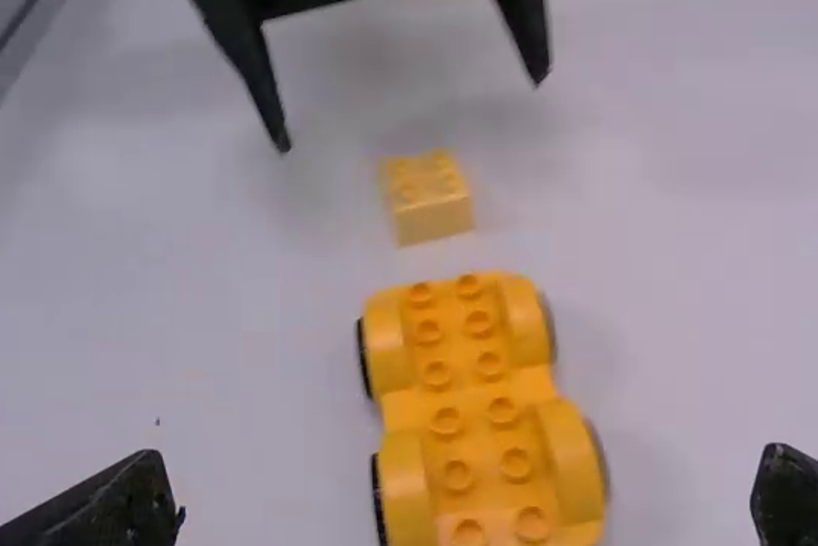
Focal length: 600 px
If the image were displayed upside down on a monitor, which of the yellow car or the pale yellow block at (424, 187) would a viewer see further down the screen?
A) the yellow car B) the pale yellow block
B
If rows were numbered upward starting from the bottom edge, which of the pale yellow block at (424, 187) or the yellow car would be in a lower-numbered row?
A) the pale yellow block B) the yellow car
B
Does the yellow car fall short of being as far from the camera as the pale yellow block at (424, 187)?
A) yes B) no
A
